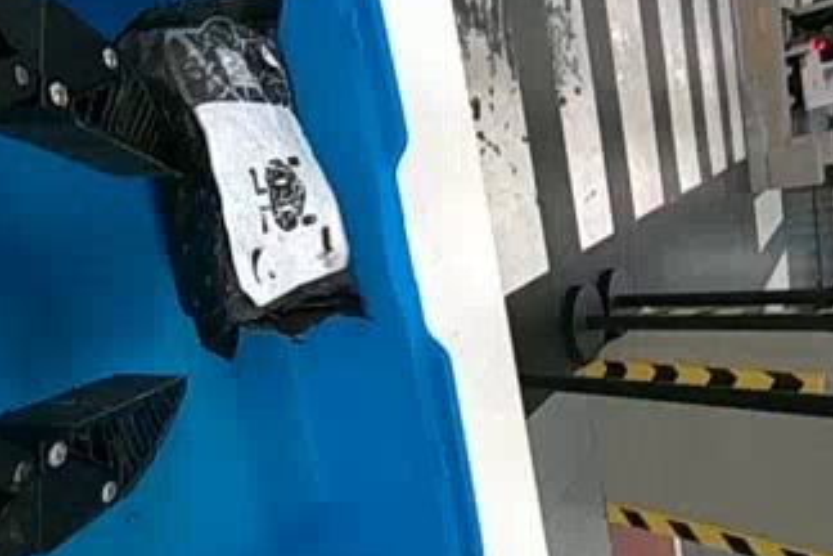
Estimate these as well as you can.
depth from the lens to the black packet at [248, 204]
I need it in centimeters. Estimated at 20.0 centimeters.
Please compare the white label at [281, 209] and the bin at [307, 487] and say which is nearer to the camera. the white label
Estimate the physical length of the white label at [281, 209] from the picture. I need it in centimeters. 7.0 centimeters, roughly.
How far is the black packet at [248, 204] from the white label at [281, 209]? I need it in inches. About 0.6 inches.
